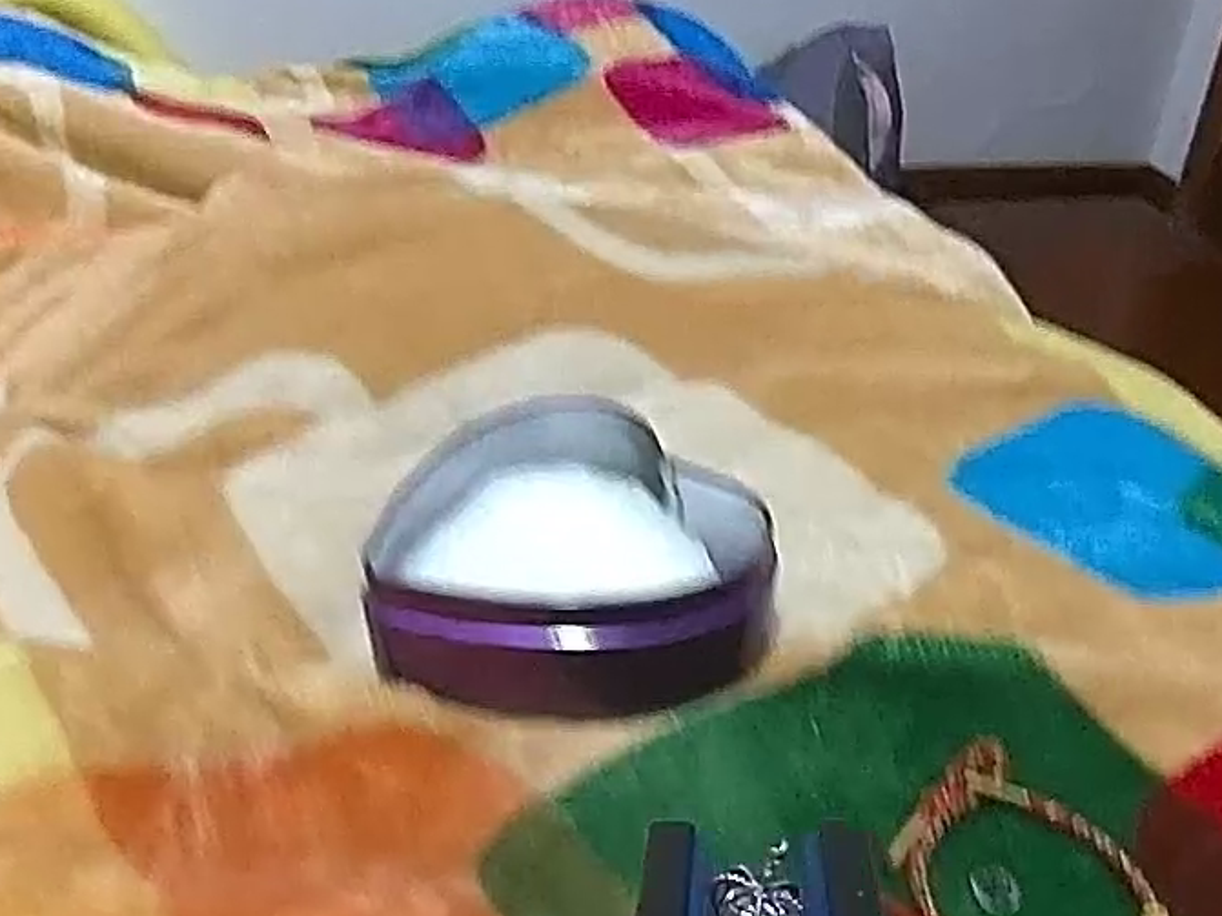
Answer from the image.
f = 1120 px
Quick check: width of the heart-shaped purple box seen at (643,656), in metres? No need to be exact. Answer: 0.10
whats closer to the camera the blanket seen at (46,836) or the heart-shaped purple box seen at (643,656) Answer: blanket
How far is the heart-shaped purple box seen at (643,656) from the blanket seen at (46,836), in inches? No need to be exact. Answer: 5
